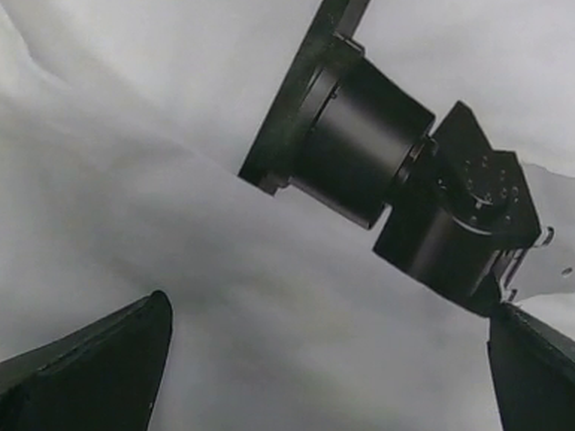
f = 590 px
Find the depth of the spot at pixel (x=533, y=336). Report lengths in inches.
4.3 in.
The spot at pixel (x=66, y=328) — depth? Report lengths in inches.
5.8 in.
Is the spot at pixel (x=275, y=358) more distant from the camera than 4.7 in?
Yes.
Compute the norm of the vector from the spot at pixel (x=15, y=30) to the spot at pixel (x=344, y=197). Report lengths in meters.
0.086 m.
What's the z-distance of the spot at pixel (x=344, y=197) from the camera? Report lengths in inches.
6.3 in.
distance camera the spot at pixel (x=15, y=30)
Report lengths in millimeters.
135 mm.
